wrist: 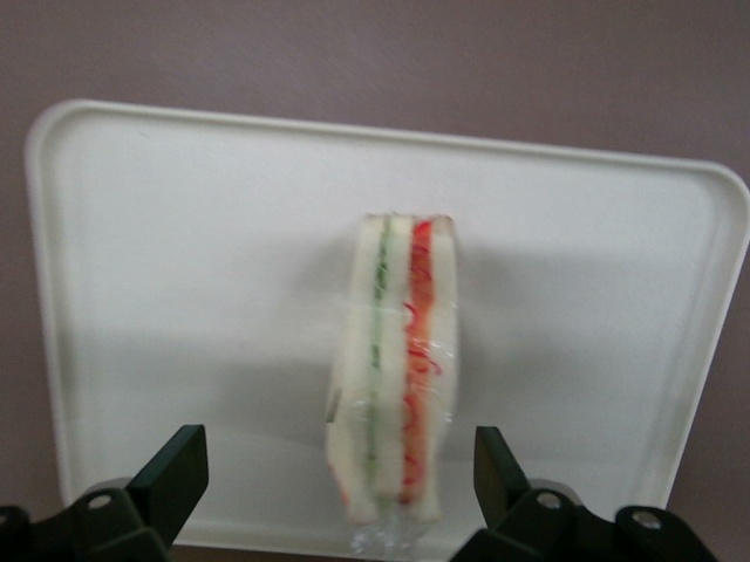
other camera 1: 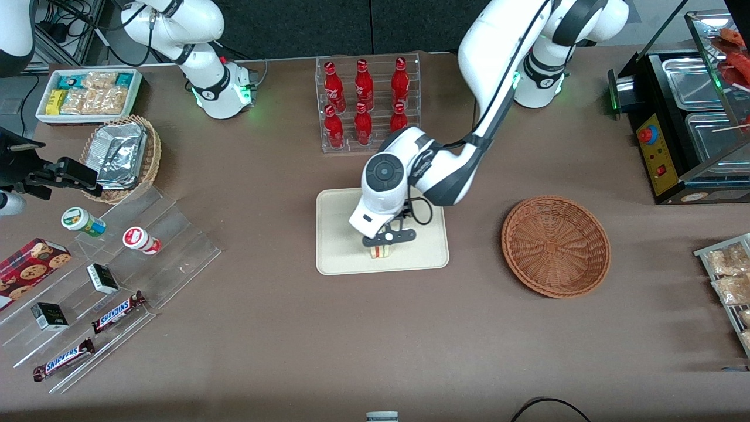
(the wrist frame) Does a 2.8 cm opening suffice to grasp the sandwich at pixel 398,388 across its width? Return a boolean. false
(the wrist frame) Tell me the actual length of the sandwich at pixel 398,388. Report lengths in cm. 14.3 cm
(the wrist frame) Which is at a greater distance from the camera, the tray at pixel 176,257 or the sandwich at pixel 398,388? the tray
